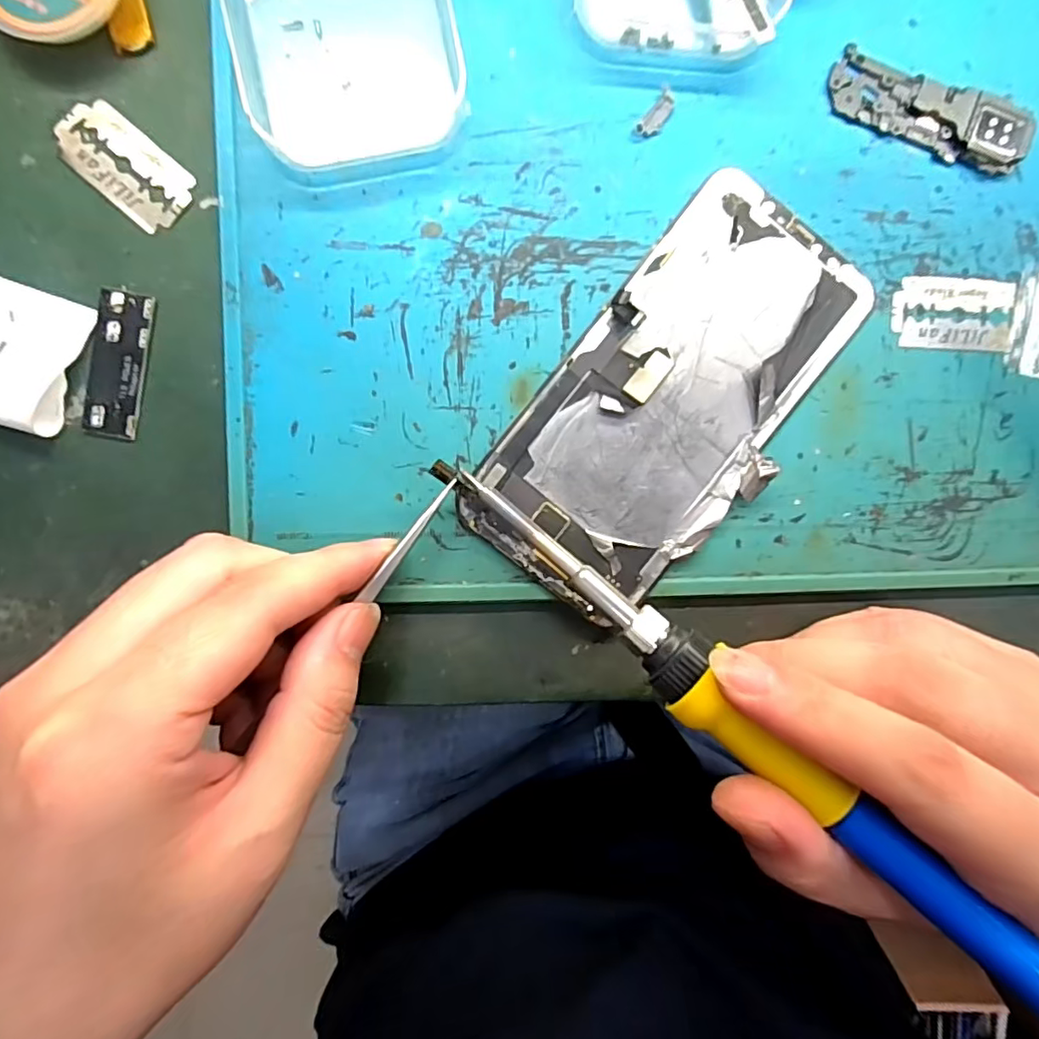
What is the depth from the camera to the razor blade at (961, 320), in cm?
18.5
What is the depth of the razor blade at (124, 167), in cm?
17.7
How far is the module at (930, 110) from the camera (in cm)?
18.1
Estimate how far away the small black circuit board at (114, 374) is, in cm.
17.8
